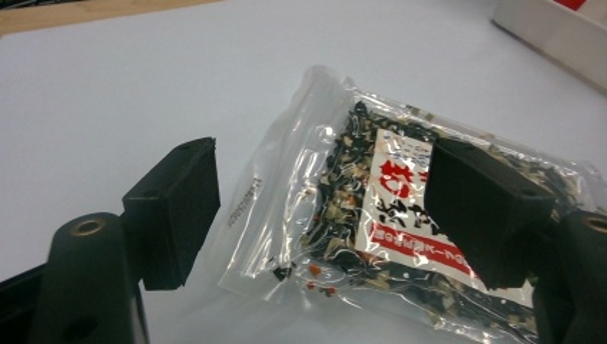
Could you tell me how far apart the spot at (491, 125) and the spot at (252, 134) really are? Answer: Somewhere around 20.9 centimeters.
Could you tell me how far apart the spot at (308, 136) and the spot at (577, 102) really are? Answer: Somewhere around 30.3 centimeters.
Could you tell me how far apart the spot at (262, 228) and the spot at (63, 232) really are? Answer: Somewhere around 11.0 centimeters.
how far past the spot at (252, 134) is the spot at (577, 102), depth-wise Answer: It's 9.7 centimeters farther away.
